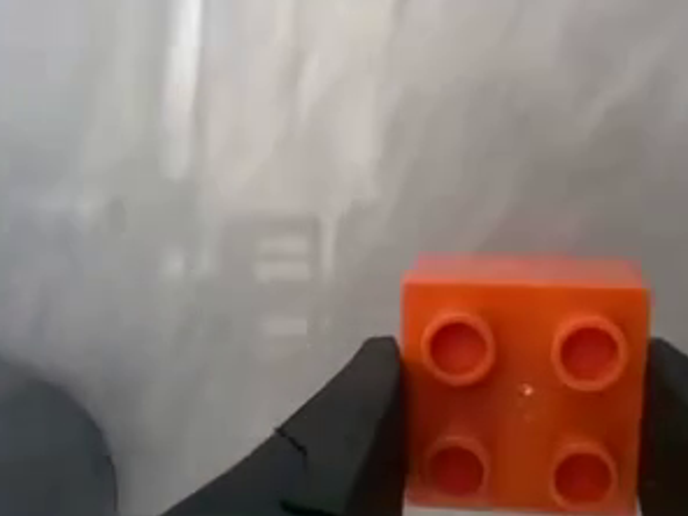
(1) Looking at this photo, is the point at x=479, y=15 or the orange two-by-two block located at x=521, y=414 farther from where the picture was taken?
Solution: The point at x=479, y=15
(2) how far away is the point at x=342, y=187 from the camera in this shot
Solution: 14.2 centimetres
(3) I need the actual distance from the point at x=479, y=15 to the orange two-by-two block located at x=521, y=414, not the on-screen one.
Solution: 7.4 centimetres
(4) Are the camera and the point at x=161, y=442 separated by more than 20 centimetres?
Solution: No
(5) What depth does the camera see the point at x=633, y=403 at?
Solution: 9.0 centimetres
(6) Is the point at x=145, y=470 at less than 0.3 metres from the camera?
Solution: Yes
